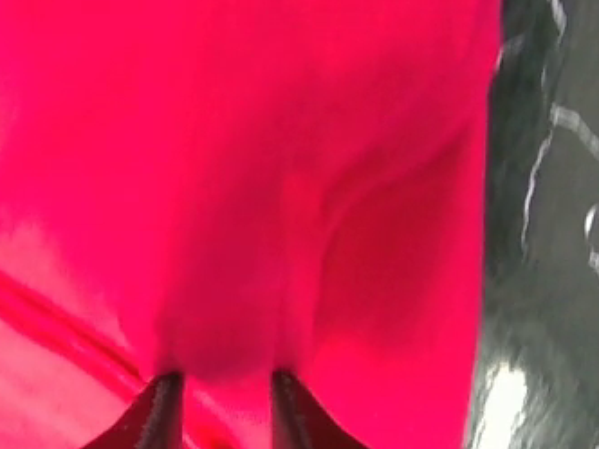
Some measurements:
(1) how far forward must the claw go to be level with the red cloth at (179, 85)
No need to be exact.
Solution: 3 cm in the pointing direction.
